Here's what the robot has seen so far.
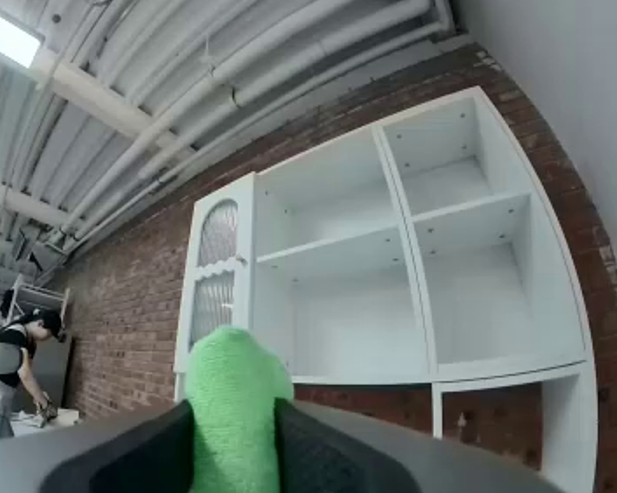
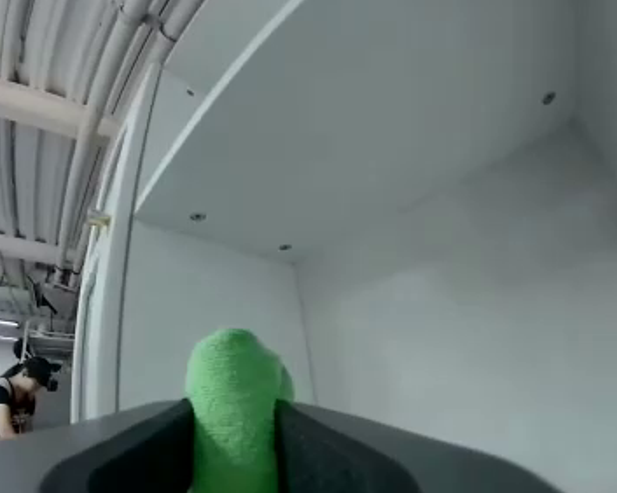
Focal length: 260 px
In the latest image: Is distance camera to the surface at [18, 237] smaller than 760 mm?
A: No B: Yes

A

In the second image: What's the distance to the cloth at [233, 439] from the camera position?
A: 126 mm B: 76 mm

B

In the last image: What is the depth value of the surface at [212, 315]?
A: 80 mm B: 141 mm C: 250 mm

C

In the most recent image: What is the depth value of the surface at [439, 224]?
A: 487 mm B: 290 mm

B

